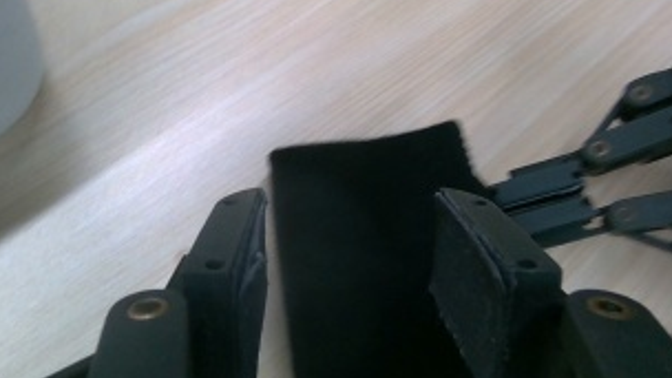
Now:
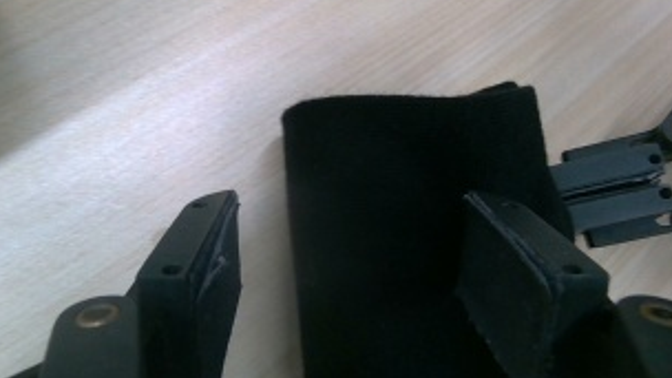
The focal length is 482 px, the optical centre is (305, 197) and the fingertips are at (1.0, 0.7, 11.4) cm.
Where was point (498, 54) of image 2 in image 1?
[458, 93]
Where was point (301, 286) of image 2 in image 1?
[288, 296]
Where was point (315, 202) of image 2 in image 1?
[298, 224]
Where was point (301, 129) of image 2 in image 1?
[287, 166]
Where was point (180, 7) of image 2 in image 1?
[191, 75]
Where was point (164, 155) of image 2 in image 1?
[182, 192]
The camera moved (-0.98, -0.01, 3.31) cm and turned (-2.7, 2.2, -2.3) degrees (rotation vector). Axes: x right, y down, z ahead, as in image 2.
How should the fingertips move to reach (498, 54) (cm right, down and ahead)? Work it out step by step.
Same point in image 1: (458, 93)
Lens distortion: small
Without the rotation = (458, 93) rotated by (2.7, -2.2, 2.3) degrees = (444, 76)
Parallax in x = 444 − 498 = -54 px
Pixels from centre = 444 − 305 = 139 px
Depth = (focal length × move right − pixels from centre × move ahead) / parallax = (482 × (-0.98) − 139 × 3.31) / (-54) = (-472.36 − 460.09) / (-54) = -932.45 / (-54) = 17.3 cm
Right of the camera = (x − centre x) × depth / focal length = (498 − 305) × 17.3 / 482 = 6.9 cm
Down from the camera = (y − centre y) × depth / focal length = (54 − 197) × 17.3 / 482 = -5.1 cm
Offset = (right, down, depth) − fingertips = (6.9, -5.1, 17.3) − (1.0, 0.7, 11.4) = (5.9, -5.8, 5.9) cm
Would closing now pinch that exact spot? no
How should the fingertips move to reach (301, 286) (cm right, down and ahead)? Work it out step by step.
Same point in image 1: (288, 296)
Lens distortion: small
Without the rotation = (288, 296) rotated by (2.7, -2.2, 2.3) degrees = (266, 272)
Parallax in x = 266 − 301 = -35 px
Pixels from centre = 266 − 305 = -39 px
Depth = (focal length × move right − pixels from centre × move ahead) / parallax = (482 × (-0.98) − (-39) × 3.31) / (-35) = (-472.36 − (-129.09)) / (-35) = -343.27 / (-35) = 9.8 cm
Right of the camera = (x − centre x) × depth / focal length = (301 − 305) × 9.8 / 482 = -0.1 cm
Down from the camera = (y − centre y) × depth / focal length = (286 − 197) × 9.8 / 482 = 1.8 cm
Offset = (right, down, depth) − fingertips = (-0.1, 1.8, 9.8) − (1.0, 0.7, 11.4) = (-1.1, 1.1, -1.6) cm
Would closing now pinch that exact spot? yes
